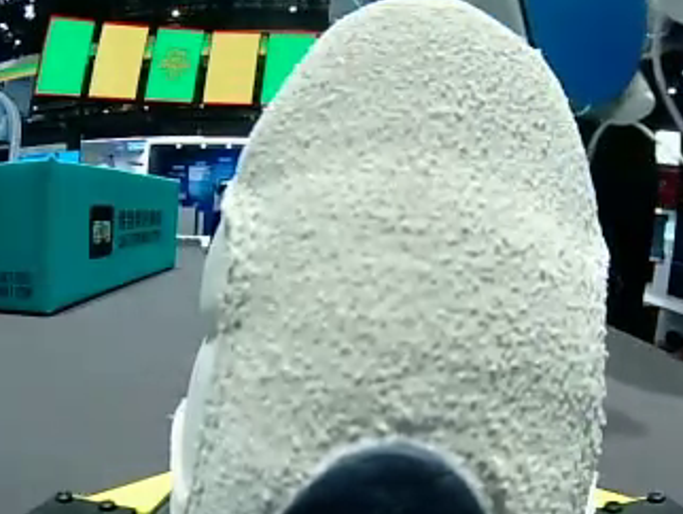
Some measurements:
Where along the depth axis is the spot at pixel column 283, row 24, counting from the camera in cm?
589.0
Where along the depth axis is the spot at pixel column 425, row 217, counting from the camera in cm?
5.5
Where along the depth axis is the spot at pixel column 109, row 336, counting from the camera in cm?
30.9
Where along the depth axis is the spot at pixel column 387, row 62, counting from the camera in cm?
6.0
Where along the depth axis is the spot at pixel column 100, row 451, counting from the camera in cm?
15.2
